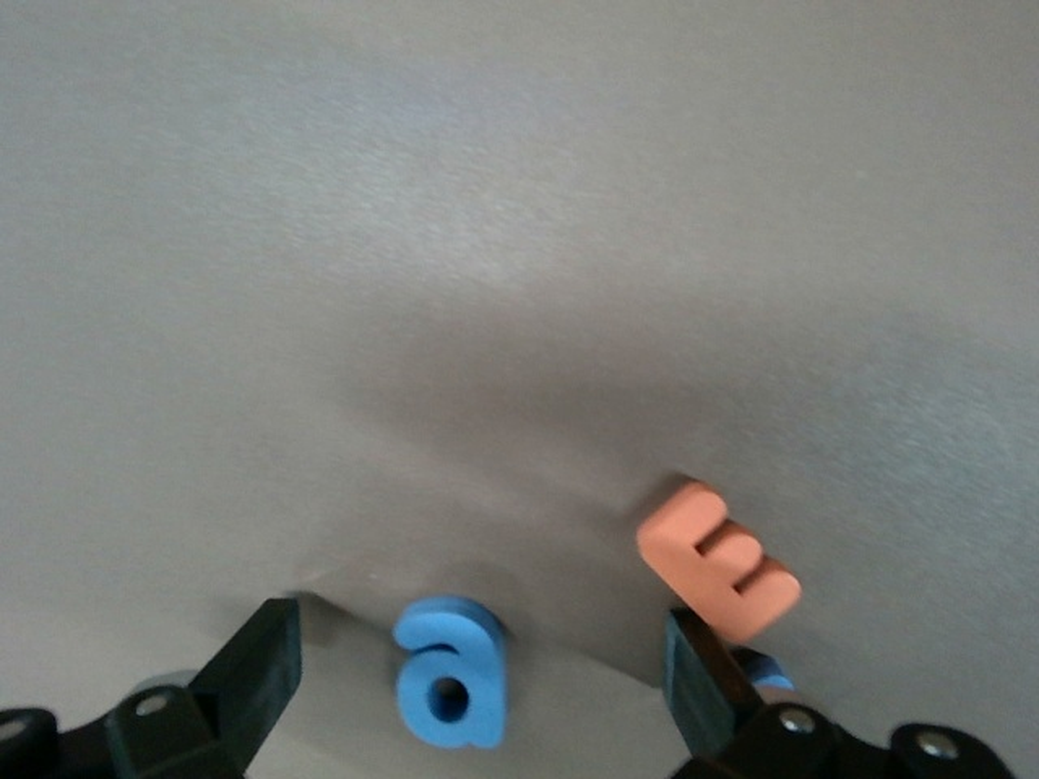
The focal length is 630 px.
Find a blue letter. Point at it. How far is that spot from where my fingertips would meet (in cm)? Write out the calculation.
Where the fingertips would meet: pixel (485, 634), depth: about 16.4 cm
Blue letter: pixel (452, 677), depth: about 14.8 cm
Forward = object depth - fingertip depth = 14.8 - 16.4 = -1.6 cm
Right of the fingertips: about -0.7 cm
Down from the fingertips: about 0.4 cm
Total distance = sqrt(forward^2 + right^2 + down^2) = sqrt((-1.6)^2 + (-0.7)^2 + 0.4^2) = 1.8 cm
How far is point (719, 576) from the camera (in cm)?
13.0
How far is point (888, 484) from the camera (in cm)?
13.2
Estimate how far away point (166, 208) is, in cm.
13.7
